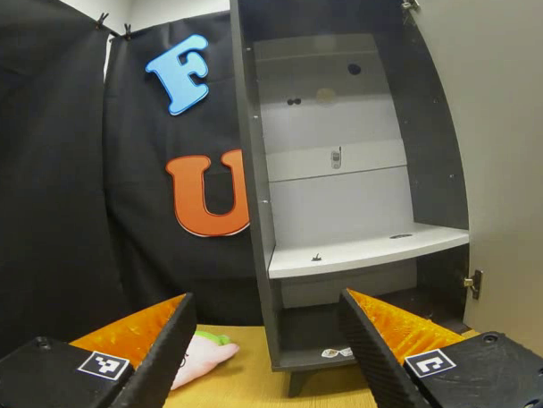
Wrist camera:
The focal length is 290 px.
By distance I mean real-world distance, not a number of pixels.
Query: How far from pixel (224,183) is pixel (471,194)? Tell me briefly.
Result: Around 0.644 m.
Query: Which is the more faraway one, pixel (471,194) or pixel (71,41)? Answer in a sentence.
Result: I'd go with pixel (71,41).
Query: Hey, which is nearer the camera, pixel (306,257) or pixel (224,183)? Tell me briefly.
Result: Looks like pixel (306,257).
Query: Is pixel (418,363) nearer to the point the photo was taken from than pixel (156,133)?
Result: Yep
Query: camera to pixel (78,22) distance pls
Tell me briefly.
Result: 0.632 m from the camera.
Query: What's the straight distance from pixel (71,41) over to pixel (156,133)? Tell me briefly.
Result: About 0.506 m apart.
